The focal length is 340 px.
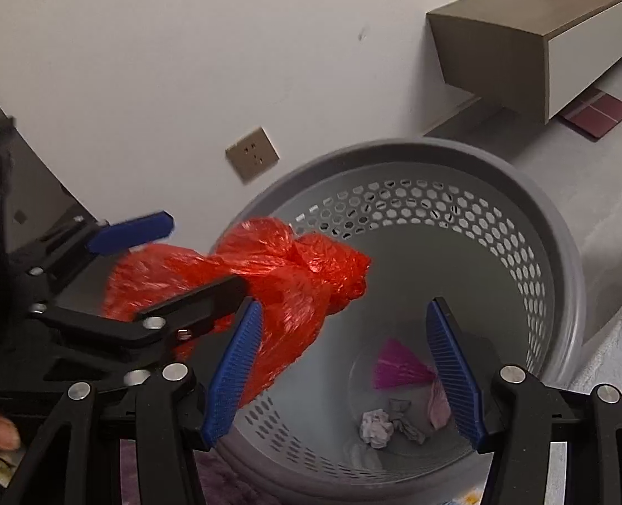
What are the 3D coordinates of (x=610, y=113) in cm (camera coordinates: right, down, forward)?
(89.3, -40.4, 66.8)

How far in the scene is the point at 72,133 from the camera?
0.506m

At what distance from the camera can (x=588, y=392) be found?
0.394 feet

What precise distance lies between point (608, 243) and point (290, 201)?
69.1 centimetres

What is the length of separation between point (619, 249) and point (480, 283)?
0.544m

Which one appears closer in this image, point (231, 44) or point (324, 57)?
point (231, 44)

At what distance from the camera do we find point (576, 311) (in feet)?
0.424

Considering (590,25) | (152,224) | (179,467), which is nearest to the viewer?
(179,467)

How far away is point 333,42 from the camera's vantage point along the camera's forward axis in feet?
1.970

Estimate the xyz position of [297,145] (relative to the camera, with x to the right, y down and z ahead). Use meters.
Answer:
(-0.032, -0.231, 0.720)

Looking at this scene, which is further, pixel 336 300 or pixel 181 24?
pixel 181 24

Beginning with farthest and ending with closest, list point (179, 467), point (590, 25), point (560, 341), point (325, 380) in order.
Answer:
point (590, 25) → point (325, 380) → point (560, 341) → point (179, 467)

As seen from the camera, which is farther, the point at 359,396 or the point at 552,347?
the point at 359,396

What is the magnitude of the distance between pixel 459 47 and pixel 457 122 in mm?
264

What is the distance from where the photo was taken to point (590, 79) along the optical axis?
0.535 m

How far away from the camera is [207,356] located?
0.298ft

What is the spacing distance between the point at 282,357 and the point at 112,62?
0.604 m

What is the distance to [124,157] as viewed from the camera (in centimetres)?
58.0

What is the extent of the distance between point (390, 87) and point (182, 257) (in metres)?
0.724

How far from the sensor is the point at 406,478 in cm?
13.1

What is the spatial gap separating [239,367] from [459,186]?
22.0 centimetres

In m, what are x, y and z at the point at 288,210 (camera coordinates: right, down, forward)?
(-0.020, -0.037, 0.304)

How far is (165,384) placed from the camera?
7.4cm
